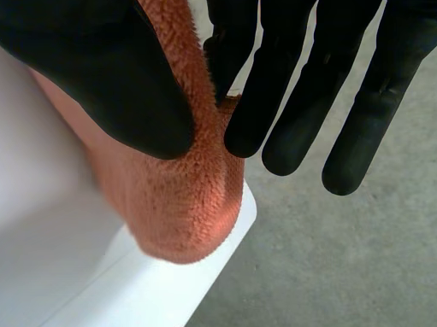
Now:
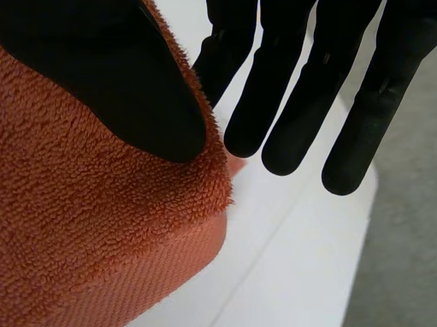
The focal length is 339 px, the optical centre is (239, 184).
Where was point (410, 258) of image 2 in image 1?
[290, 279]
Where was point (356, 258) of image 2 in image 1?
[210, 279]
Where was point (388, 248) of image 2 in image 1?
[273, 271]
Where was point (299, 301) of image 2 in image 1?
[136, 311]
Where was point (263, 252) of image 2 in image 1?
[105, 274]
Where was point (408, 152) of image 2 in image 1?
[280, 191]
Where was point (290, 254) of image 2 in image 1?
[133, 275]
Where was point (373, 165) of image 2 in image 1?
[255, 201]
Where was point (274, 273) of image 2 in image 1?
[113, 290]
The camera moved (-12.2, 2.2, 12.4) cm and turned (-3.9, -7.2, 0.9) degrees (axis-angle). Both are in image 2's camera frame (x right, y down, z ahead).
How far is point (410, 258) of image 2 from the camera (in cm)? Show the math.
Match in image 1: (290, 279)
Lens distortion: small
With the camera's turn undone = (290, 279) rotated by (3.9, 7.2, -0.9) degrees = (335, 256)
Shift in x = 335 - 410 = -75 px
Pixels from centre = 335 - 239 = 96 px
Depth = (focal length * move right - pixels from centre * move ahead) / shift = (339 * (-12.2) - 96 * 12.4) / (-75) = (-4135.8 - 1190.4) / (-75) = -5326.2 / (-75) = 71.0 cm
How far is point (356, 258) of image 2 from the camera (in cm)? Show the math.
Match in image 1: (210, 279)
Lens distortion: small
With the camera's turn undone = (210, 279) rotated by (3.9, 7.2, -0.9) degrees = (254, 254)
Shift in x = 254 - 356 = -102 px
Pixels from centre = 254 - 239 = 15 px
Depth = (focal length * move right - pixels from centre * move ahead) / shift = (339 * (-12.2) - 15 * 12.4) / (-102) = (-4135.8 - 186) / (-102) = -4321.8 / (-102) = 42.4 cm
